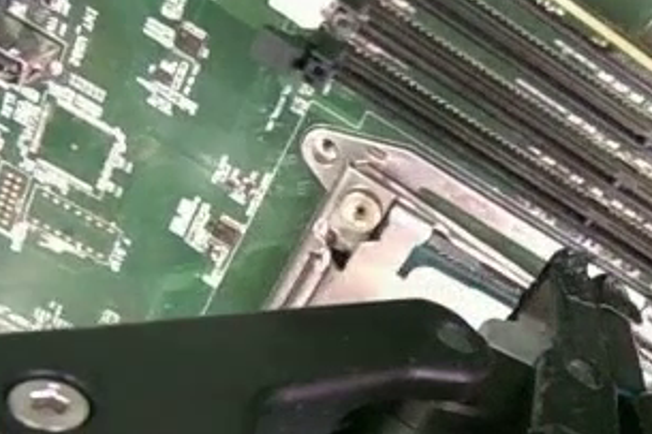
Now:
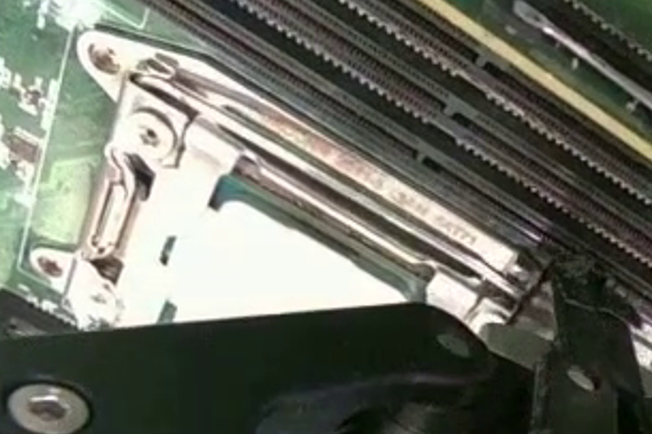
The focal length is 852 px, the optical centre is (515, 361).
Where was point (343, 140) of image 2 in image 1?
[521, 211]
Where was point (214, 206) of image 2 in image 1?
[403, 273]
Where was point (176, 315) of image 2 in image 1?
hidden
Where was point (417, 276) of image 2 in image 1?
hidden
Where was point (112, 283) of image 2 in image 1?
hidden
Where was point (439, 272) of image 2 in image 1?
hidden
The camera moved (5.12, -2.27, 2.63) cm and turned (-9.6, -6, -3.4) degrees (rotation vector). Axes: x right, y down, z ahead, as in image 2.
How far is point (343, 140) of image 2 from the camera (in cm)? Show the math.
Same point in image 1: (521, 211)
Lens distortion: small
Corrected for the turn = (521, 211) rotated by (9.6, 6, 3.4) degrees = (627, 60)
Disparity in x = 627 - 343 = 284 px
Pixels from centre = 627 - 515 = 112 px
Depth = (focal length * move right - pixels from centre * move ahead) / disparity = (852 * 5.12 - 112 * 2.63) / 284 = (4362.24 - 294.56) / 284 = 4067.68 / 284 = 14.3 cm
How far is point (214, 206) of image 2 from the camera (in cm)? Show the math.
Same point in image 1: (403, 273)
Lens distortion: small
Corrected for the turn = (403, 273) rotated by (9.6, 6, 3.4) degrees = (501, 122)
Disparity in x = 501 - 214 = 287 px
Pixels from centre = 501 - 515 = -14 px
Depth = (focal length * move right - pixels from centre * move ahead) / disparity = (852 * 5.12 - (-14) * 2.63) / 287 = (4362.24 - (-36.82)) / 287 = 4399.06 / 287 = 15.3 cm
